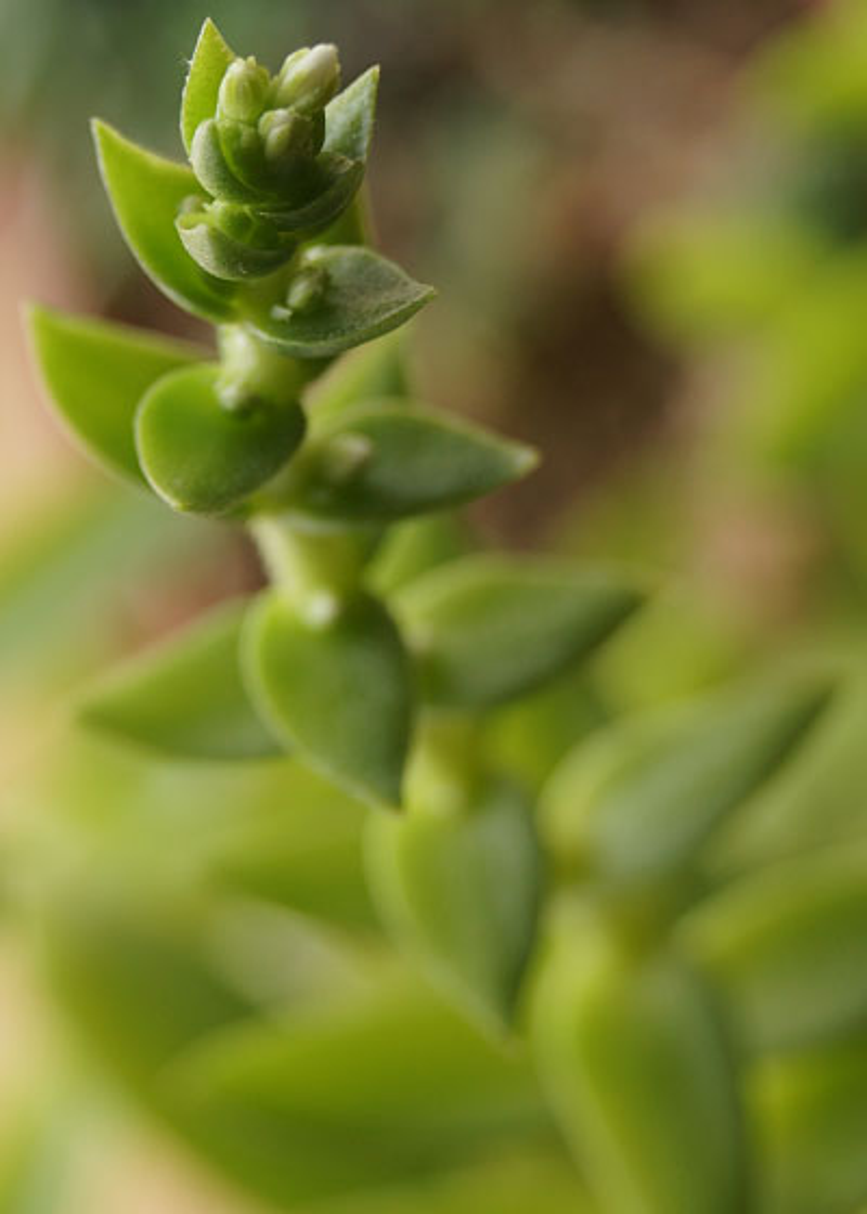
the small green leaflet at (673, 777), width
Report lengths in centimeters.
0.6 cm
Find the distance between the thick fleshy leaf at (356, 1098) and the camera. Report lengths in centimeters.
11.5 cm
